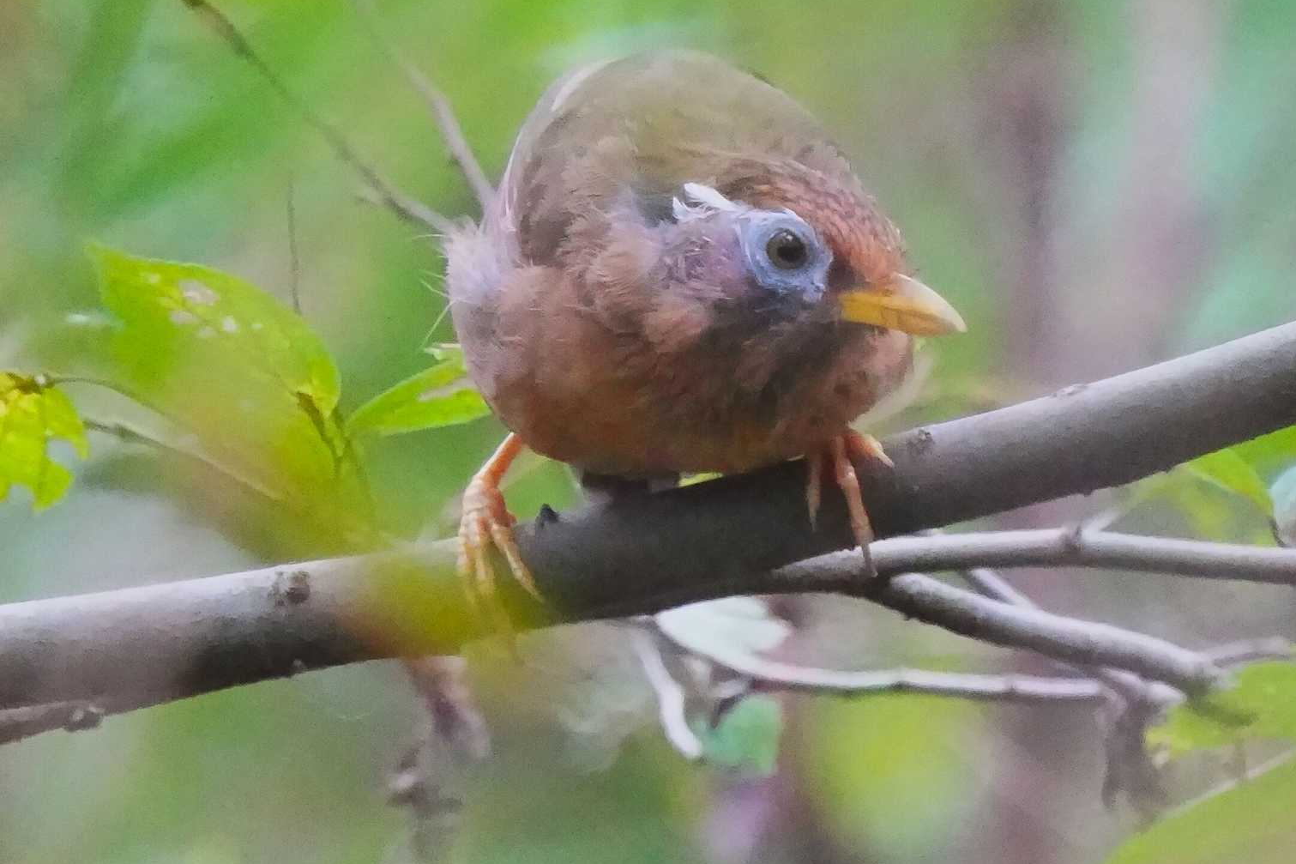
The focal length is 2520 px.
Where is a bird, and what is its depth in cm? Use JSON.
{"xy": [677, 293], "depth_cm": 40.6}
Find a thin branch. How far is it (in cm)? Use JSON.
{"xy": [1184, 564], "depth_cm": 40.2}
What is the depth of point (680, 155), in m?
0.430
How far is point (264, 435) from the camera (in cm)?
35.9
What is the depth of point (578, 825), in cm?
56.2
